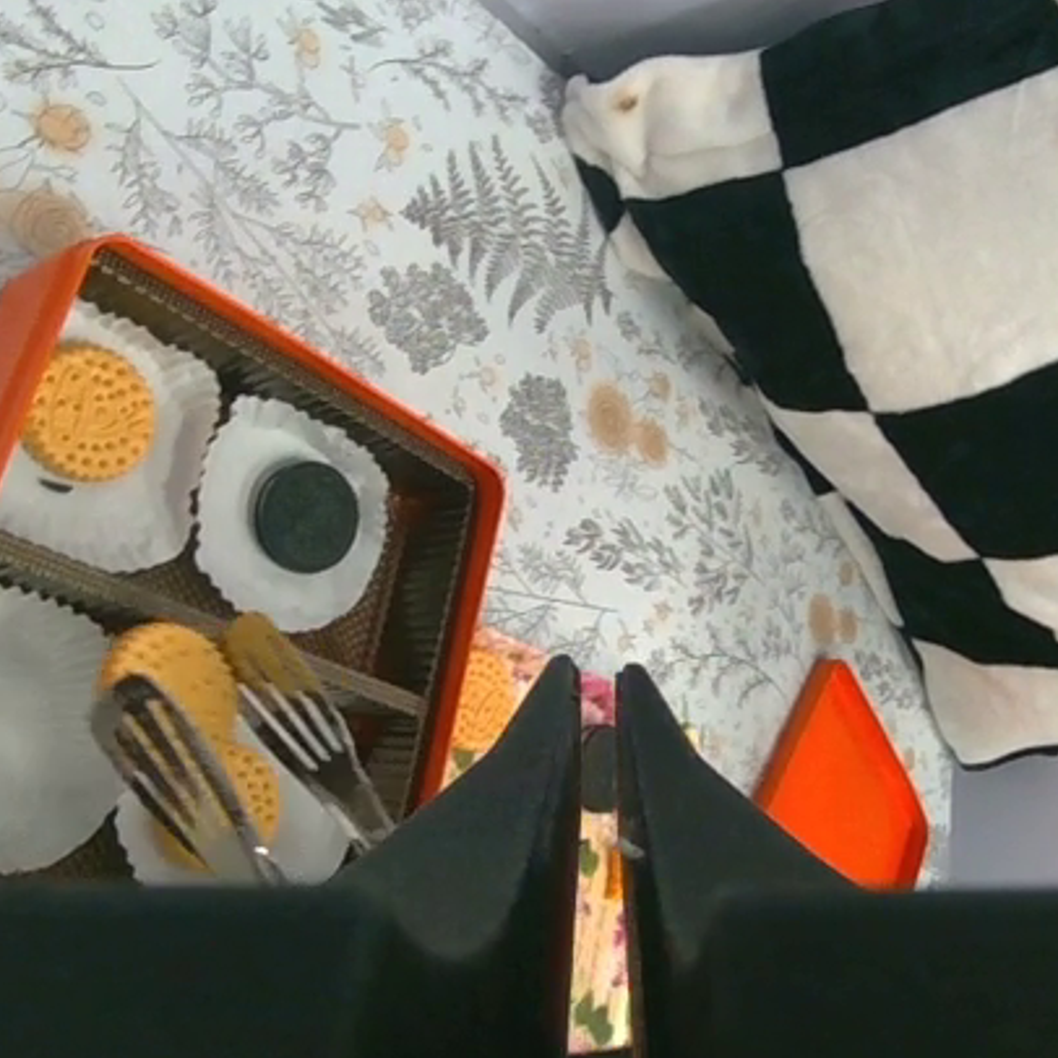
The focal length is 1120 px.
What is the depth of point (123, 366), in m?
0.40
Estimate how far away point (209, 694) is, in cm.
38.7
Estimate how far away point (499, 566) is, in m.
0.56
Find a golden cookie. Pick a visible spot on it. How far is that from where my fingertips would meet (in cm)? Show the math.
Where the fingertips would meet: pixel (601, 677), depth ≈ 14.9 cm
Golden cookie: pixel (87, 431), depth ≈ 39.0 cm
Ahead = object depth − fingertip depth = 39.0 − 14.9 = 24.1 cm
Right of the fingertips ≈ -18.4 cm
Down from the fingertips ≈ -5.5 cm
Distance = √(ahead² + right² + down²) = √(24.1² + (-18.4)² + (-5.5)²) = 30.8 cm
